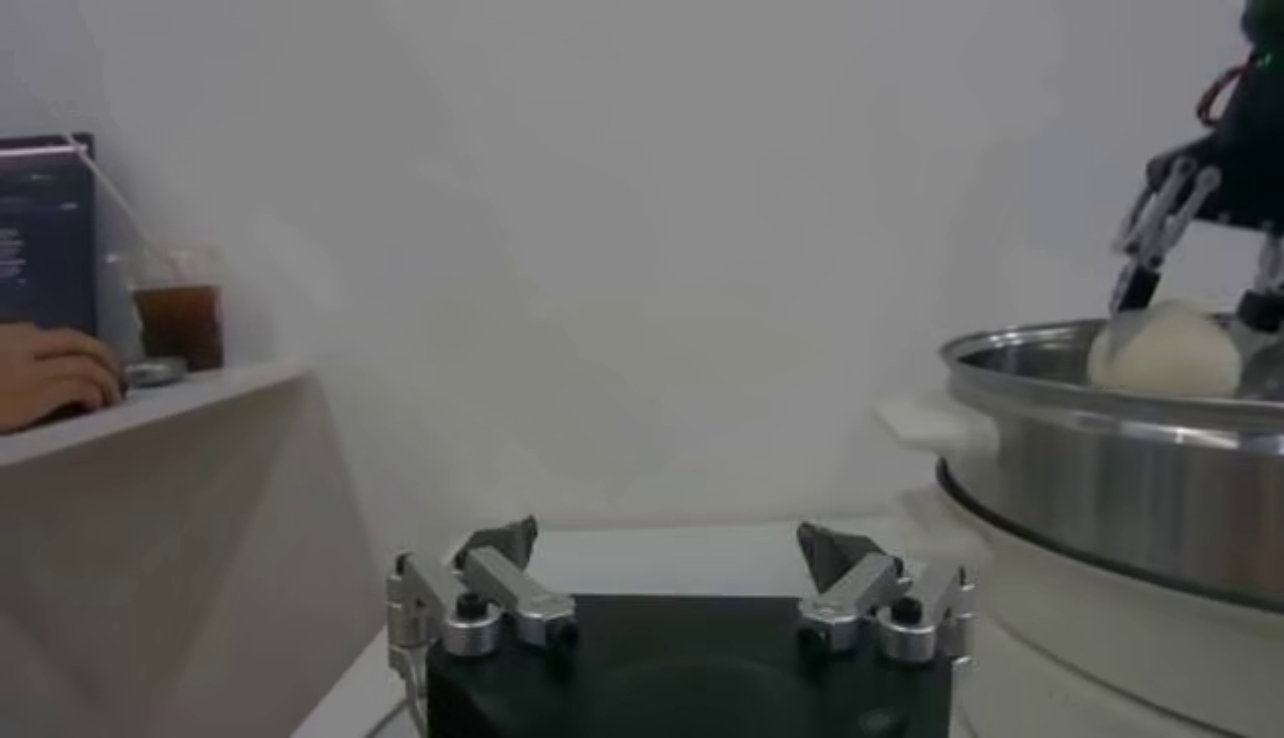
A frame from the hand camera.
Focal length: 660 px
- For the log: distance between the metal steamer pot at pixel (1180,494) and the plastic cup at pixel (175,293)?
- 79.9 cm
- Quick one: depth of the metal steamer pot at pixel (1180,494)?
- 24.6 cm
